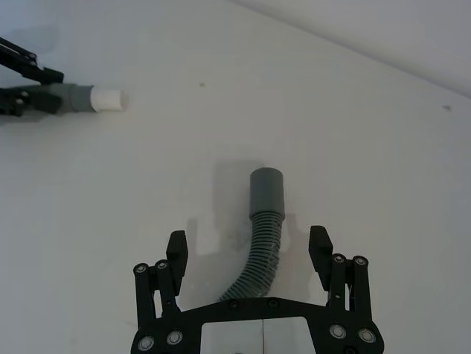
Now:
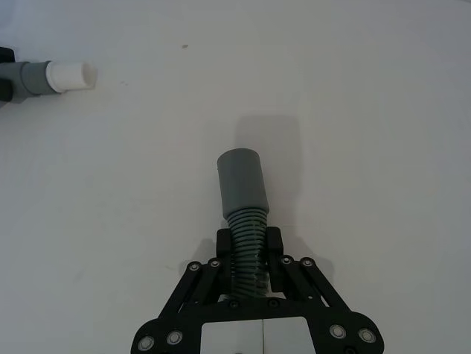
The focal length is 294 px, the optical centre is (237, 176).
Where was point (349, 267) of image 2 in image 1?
hidden
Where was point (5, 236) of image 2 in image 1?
[46, 224]
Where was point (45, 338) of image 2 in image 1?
[79, 308]
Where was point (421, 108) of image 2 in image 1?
[383, 152]
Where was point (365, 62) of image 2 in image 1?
[344, 114]
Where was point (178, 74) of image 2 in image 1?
[197, 107]
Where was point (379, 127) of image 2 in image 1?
[352, 163]
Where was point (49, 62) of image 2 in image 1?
[93, 86]
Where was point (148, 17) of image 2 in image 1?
[173, 59]
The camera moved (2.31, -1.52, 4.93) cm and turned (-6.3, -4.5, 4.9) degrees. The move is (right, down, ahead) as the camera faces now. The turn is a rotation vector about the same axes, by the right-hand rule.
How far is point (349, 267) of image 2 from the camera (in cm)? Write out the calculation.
Same point in image 1: hidden, so can't triangulate
Estimated depth ≈ 16.1 cm
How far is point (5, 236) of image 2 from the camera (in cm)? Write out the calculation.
Same point in image 1: (46, 224)
Lens distortion: small
Without the rotation = (46, 224) rotated by (6.3, 4.5, -4.9) degrees = (83, 204)
Parallax in x = 83 − 5 = 78 px
Pixels from centre = 83 − 237 = -154 px
Depth = (focal length × move right − pixels from centre × move ahead) / parallax = (294 × 2.31 − (-154) × 4.93) / 78 = (679.14 − (-759.22)) / 78 = 1438.36 / 78 = 18.4 cm
